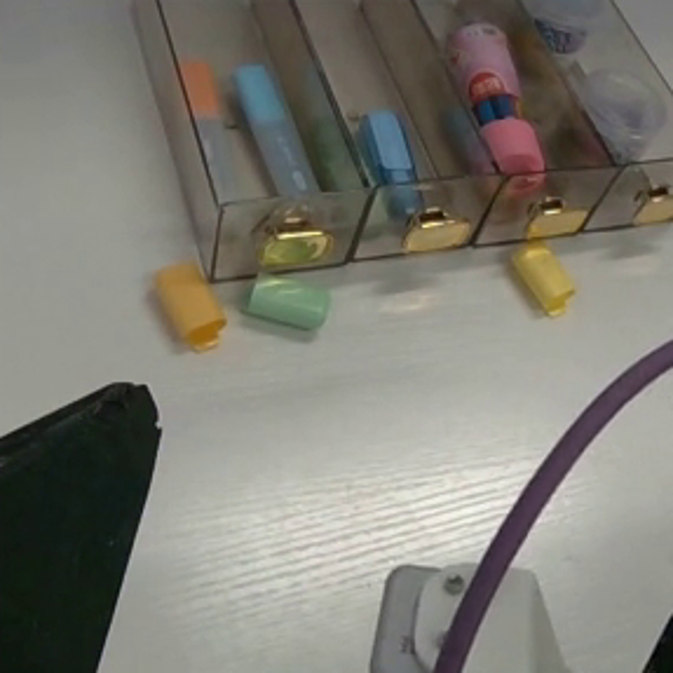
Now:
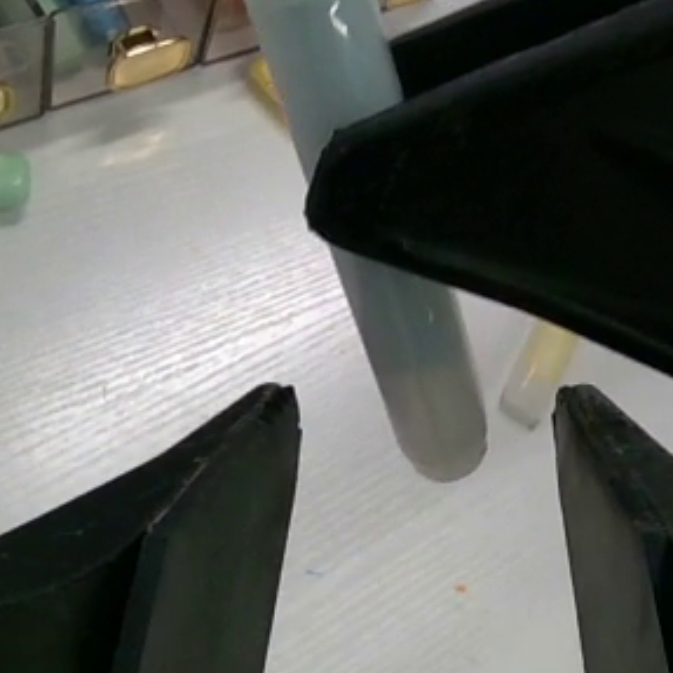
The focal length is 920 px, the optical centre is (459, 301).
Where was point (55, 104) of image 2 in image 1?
[357, 257]
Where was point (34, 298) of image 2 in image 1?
[310, 401]
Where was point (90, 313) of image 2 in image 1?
[349, 422]
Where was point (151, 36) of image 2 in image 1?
[442, 215]
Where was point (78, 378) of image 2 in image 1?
[330, 471]
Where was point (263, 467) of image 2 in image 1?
on the gripper
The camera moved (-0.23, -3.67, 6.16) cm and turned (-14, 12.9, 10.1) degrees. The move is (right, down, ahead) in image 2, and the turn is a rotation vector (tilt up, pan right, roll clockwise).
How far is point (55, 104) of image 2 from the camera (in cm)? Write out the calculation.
In image 1: (357, 257)
Lens distortion: small
With the camera's turn undone = (357, 257) rotated by (14, -12.9, -10.1) degrees = (101, 56)
Parallax in y = 56 - 104 = -48 px
Pixels from centre = 56 - 301 = -245 px
Depth = (focal length * move down - pixels from centre * move ahead) / parallax = (920 * (-3.67) - (-245) * 6.16) / (-48) = (-3376.4 - (-1509.2)) / (-48) = -1867.2 / (-48) = 38.9 cm
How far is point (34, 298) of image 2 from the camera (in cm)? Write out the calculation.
In image 1: (310, 401)
Lens distortion: small
With the camera's turn undone = (310, 401) rotated by (14, -12.9, -10.1) degrees = (87, 220)
Parallax in y = 220 - 298 = -78 px
Pixels from centre = 220 - 301 = -81 px
Depth = (focal length * move down - pixels from centre * move ahead) / parallax = (920 * (-3.67) - (-81) * 6.16) / (-78) = (-3376.4 - (-498.96)) / (-78) = -2877.44 / (-78) = 36.9 cm
